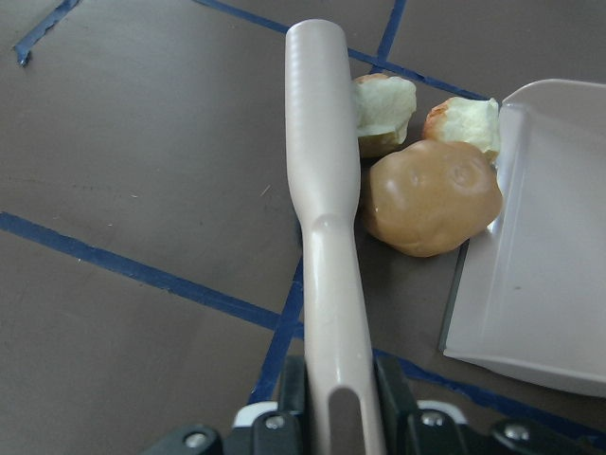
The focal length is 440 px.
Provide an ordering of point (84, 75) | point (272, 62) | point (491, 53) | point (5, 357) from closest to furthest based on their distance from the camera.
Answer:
point (5, 357) < point (84, 75) < point (272, 62) < point (491, 53)

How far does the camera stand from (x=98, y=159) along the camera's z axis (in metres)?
0.28

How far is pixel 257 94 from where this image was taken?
325mm

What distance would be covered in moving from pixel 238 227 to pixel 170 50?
0.526 ft

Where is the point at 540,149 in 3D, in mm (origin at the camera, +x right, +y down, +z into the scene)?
(180, -61, 337)

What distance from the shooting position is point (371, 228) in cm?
25.2

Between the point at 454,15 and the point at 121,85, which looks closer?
the point at 121,85

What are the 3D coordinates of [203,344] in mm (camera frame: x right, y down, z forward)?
(-54, 61, 232)

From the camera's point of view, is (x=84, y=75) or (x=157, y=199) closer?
(x=157, y=199)

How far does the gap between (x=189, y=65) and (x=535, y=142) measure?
0.886ft

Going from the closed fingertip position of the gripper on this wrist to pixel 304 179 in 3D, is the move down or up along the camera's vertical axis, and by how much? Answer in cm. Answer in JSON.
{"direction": "up", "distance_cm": 8.1}

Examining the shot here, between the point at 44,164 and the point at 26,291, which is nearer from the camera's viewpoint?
the point at 26,291

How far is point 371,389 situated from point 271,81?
257mm

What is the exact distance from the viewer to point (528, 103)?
0.35 m

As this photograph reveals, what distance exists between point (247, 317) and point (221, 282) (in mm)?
25

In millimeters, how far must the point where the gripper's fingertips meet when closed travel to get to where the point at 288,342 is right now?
83

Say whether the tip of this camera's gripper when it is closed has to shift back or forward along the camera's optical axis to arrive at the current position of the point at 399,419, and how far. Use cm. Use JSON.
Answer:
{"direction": "back", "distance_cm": 3.9}

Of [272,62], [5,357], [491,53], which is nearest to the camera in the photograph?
[5,357]

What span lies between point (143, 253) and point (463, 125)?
0.23 metres

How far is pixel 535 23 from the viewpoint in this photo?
42.9 centimetres

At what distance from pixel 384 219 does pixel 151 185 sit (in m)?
0.14

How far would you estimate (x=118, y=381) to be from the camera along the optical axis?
0.22 m

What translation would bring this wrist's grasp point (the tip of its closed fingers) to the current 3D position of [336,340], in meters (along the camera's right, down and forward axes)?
(-0.002, -0.020, -0.011)

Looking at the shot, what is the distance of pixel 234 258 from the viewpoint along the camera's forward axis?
0.26 meters

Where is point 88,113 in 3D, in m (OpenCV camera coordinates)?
(-0.145, -0.077, 0.292)

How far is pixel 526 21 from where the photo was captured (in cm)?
42.8

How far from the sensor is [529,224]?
0.990 ft
